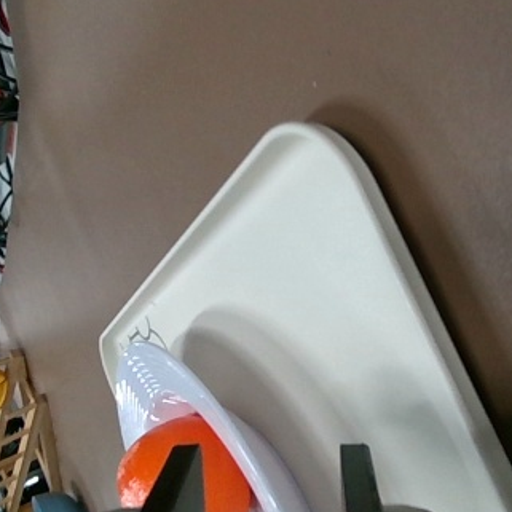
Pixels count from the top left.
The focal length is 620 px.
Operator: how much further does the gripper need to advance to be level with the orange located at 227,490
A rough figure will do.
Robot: 10 cm
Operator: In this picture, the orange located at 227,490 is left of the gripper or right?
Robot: Left
